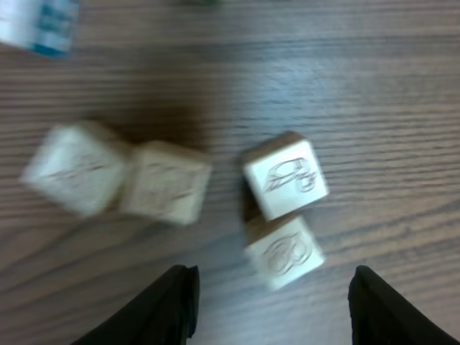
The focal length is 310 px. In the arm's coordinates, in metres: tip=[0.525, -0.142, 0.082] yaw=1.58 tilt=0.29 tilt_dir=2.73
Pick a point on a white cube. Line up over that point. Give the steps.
White cube: pixel (283, 250)
Where the gripper would land: (244, 205)
Gap right in the image ≈ 0.017 m
Gap up in the image ≈ -0.014 m
Image right, in the arm's axes = (cos(yaw), sin(yaw)) = (cos(1.58), sin(1.58)) = (-0.009, 1.000)
Image up, in the arm's axes = (-sin(yaw), cos(yaw)) = (-1.000, -0.009)
Move = gap right · image right + gap up · image up = 0.017 · (-0.009, 1.000) + (-0.014) · (-1.000, -0.009) = (0.014, 0.017) m
Goal = tip + move = (0.525, -0.142) + (0.014, 0.017) = (0.539, -0.125) m
Length of the move = √(0.014² + 0.017²) = 0.022 m
Lined up before the move (within 0.02 m)? 0.022 ≥ 0.02, so no
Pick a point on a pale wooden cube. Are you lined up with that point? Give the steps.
Pale wooden cube: pixel (172, 169)
Where the gripper would land: (244, 205)
Gap right in the image ≈ -0.033 m
Gap up in the image ≈ 0.026 m
Image right, in the arm's axes = (cos(yaw), sin(yaw)) = (cos(1.58), sin(1.58)) = (-0.009, 1.000)
Image up, in the arm's axes = (-sin(yaw), cos(yaw)) = (-1.000, -0.009)
Move = gap right · image right + gap up · image up = -0.033 · (-0.009, 1.000) + 0.026 · (-1.000, -0.009) = (-0.026, -0.033) m
Goal = tip + move = (0.525, -0.142) + (-0.026, -0.033) = (0.499, -0.175) m
Length of the move = √((-0.026)² + (-0.033)²) = 0.042 m
Lined up (within 0.02 m)? 0.042 ≥ 0.02, so no
